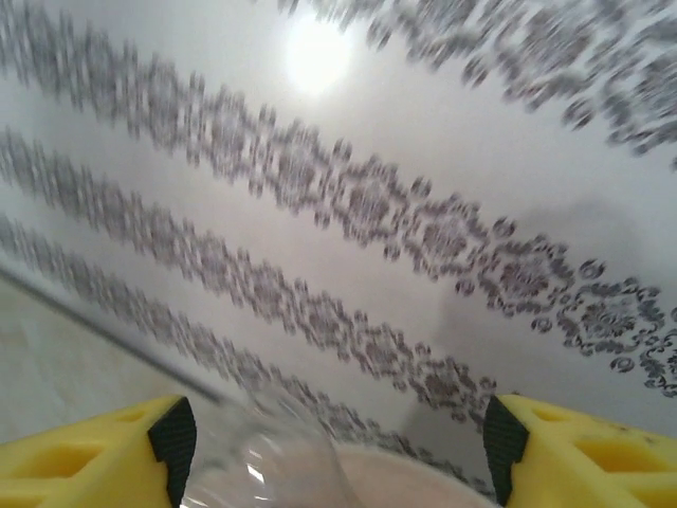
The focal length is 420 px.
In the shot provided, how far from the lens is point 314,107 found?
276mm

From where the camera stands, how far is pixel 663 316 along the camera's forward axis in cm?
25.9

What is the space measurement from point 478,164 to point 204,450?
0.420 meters

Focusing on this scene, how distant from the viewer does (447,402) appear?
0.376 metres

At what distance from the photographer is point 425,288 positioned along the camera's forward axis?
12.54 inches

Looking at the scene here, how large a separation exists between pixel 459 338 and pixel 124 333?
42.5 cm

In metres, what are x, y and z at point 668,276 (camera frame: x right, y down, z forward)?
(0.197, 0.011, 0.246)

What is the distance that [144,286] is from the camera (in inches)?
18.23

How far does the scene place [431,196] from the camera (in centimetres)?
27.8

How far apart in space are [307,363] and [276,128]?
23.7cm

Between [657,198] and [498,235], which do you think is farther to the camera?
[498,235]

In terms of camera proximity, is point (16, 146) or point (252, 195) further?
point (16, 146)

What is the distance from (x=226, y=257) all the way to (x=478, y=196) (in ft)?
0.761

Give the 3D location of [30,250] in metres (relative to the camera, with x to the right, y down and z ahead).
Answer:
(-0.389, -0.010, 0.519)

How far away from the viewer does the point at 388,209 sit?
0.295 metres

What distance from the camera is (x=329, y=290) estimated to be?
1.179 ft

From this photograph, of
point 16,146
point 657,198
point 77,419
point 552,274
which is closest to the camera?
point 657,198
